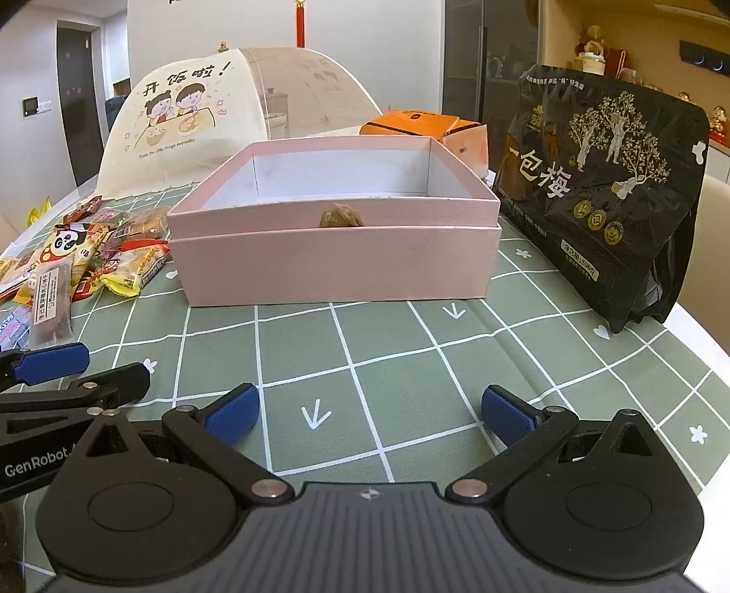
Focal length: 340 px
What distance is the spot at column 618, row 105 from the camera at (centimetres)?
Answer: 15.5
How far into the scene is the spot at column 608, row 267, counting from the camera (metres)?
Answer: 0.181
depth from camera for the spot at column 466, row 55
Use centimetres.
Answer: 135.2
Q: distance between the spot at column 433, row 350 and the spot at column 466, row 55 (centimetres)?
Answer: 183.6
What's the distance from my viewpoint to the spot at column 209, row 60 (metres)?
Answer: 0.438
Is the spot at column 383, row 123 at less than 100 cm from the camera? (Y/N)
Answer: Y.
